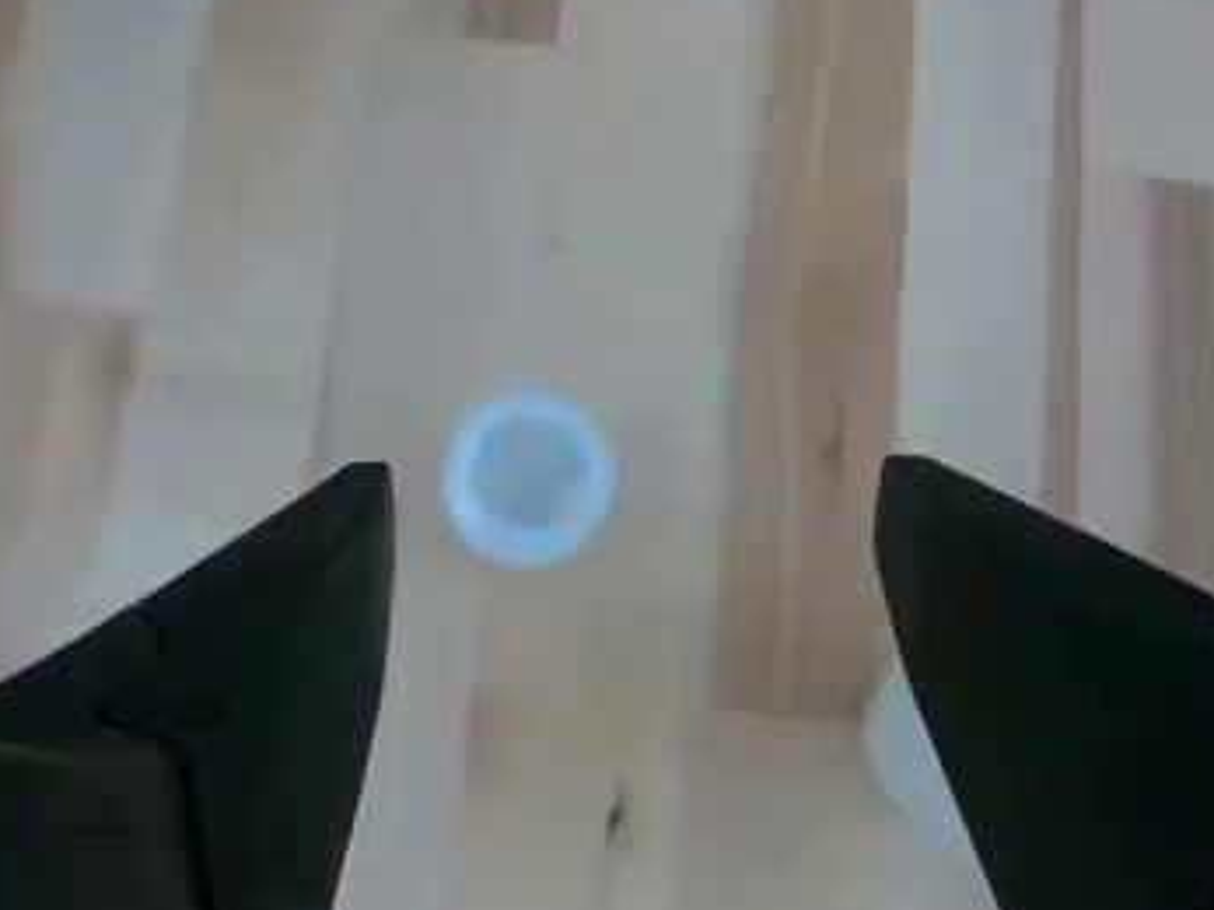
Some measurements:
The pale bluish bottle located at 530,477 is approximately 30 millimetres in width.
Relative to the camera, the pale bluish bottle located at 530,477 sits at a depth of 202 millimetres.
